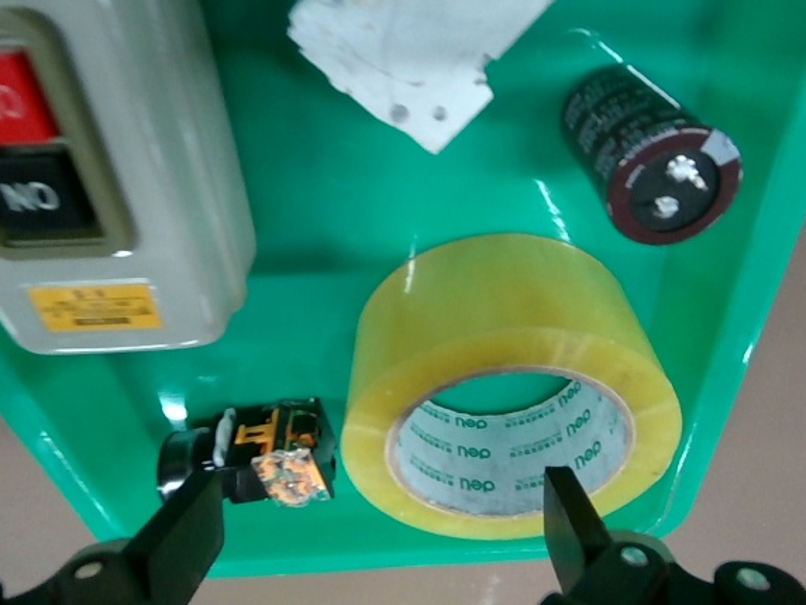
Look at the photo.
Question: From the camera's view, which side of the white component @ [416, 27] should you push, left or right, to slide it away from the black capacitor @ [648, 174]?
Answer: right

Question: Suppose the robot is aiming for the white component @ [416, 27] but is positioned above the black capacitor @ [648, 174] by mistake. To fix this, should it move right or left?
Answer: left

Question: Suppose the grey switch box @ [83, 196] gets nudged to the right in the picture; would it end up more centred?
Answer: yes

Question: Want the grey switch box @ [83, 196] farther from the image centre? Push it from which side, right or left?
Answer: right

